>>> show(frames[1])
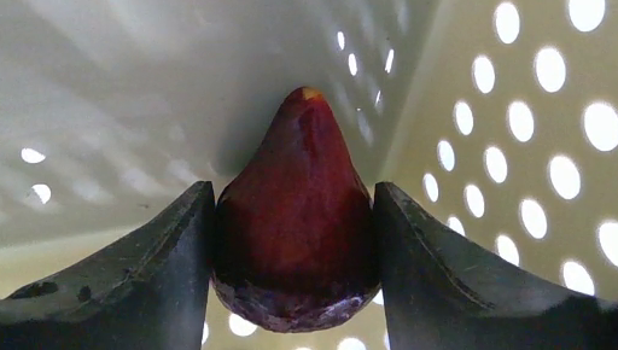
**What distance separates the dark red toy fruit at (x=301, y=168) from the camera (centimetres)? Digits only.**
12.7

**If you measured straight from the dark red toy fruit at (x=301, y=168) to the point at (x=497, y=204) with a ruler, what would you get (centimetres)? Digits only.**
5.0

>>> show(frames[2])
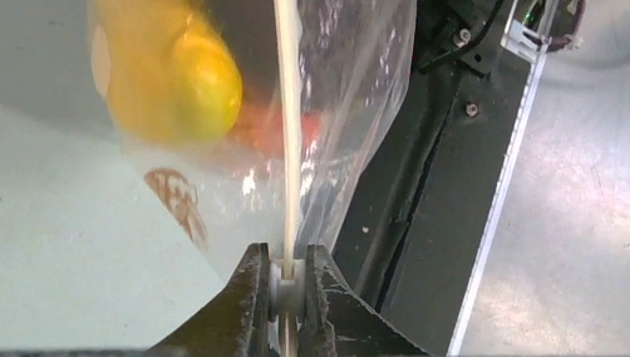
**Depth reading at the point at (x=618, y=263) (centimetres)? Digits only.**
44.4

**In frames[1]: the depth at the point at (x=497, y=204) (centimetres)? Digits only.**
13.2

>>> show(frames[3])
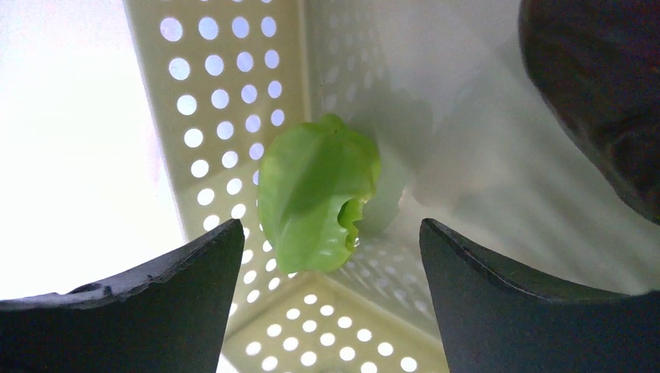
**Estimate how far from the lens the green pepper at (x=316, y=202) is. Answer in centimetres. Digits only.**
14.8

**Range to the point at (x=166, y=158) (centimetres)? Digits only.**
14.5

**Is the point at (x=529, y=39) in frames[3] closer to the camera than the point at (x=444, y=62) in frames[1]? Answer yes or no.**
yes

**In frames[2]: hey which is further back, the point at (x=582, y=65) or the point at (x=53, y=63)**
point at (x=582, y=65)

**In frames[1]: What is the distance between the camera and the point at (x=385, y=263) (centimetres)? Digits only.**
13.0

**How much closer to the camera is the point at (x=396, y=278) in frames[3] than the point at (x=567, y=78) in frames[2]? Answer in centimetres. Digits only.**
27.5

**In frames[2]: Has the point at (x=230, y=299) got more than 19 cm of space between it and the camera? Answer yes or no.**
no

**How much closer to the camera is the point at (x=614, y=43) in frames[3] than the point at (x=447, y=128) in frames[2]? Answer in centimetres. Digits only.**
30.9

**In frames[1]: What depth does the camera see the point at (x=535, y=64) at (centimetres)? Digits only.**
11.0

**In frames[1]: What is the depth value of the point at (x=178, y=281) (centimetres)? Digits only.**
9.9

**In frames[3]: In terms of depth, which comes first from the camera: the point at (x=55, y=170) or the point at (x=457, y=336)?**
point at (x=457, y=336)

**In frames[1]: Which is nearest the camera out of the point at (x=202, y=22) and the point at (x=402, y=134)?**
point at (x=202, y=22)

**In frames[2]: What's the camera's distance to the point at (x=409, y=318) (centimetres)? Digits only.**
36.0

